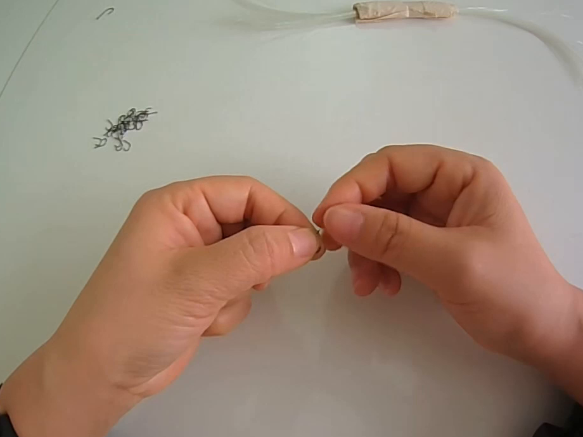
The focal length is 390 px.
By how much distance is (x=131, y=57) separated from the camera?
28.0 cm

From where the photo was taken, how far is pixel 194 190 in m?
0.152

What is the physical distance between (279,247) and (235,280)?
0.019 metres

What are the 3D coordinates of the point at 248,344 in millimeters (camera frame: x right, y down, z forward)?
(-23, 65, 194)

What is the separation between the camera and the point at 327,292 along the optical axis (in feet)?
0.664

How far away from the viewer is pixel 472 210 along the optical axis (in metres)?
0.140

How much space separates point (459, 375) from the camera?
17.9 cm

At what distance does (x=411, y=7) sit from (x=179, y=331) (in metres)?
0.274

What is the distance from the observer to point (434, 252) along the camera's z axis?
12.9 cm

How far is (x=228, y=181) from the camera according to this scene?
15.8 centimetres

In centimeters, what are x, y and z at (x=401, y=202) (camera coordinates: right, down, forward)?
(5.3, -0.9, 18.4)

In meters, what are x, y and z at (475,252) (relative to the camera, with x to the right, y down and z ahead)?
(0.064, 0.010, 0.125)

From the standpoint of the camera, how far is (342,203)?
0.153m

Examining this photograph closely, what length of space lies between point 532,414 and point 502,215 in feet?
0.411

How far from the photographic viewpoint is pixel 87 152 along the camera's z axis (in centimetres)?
25.1

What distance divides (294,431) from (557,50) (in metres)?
0.345

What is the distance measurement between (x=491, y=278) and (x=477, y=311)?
1.4 centimetres

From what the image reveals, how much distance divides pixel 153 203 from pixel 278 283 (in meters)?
0.086
